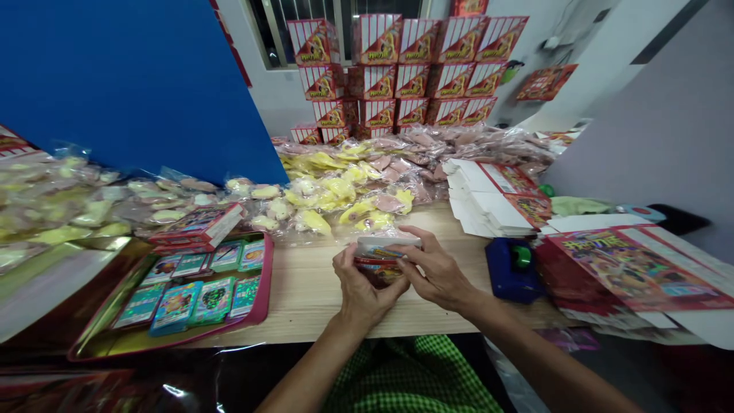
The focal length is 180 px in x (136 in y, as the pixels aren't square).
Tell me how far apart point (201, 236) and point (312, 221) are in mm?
232

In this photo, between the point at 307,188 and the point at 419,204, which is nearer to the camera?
the point at 307,188

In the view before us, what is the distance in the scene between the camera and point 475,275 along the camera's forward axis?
41.2 cm

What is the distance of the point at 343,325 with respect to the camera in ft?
0.818

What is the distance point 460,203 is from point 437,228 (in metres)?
0.117

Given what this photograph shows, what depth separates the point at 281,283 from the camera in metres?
0.399

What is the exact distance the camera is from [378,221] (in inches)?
20.27

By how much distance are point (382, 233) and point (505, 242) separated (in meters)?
0.280

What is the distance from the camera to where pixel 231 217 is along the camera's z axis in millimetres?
450

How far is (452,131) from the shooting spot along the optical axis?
75.2cm

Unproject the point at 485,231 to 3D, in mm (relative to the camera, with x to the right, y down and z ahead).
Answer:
(301, 79, 435)

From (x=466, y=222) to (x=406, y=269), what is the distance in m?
0.287

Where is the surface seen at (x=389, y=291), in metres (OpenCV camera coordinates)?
(0.042, 0.162, 0.260)

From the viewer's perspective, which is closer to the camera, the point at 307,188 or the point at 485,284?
the point at 485,284

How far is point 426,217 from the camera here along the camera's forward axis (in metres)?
0.586

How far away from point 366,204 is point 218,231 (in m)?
0.377

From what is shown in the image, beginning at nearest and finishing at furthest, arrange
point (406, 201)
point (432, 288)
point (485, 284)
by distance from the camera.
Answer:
point (432, 288) < point (485, 284) < point (406, 201)

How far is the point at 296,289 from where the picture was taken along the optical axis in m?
0.391

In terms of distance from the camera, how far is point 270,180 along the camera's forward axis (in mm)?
604

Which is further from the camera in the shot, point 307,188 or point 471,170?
point 471,170

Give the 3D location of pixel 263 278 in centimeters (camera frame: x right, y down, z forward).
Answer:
(-19.4, 18.7, 35.9)

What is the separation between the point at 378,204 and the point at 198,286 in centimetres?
48.8

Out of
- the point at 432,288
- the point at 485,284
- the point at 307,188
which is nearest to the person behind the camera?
the point at 432,288
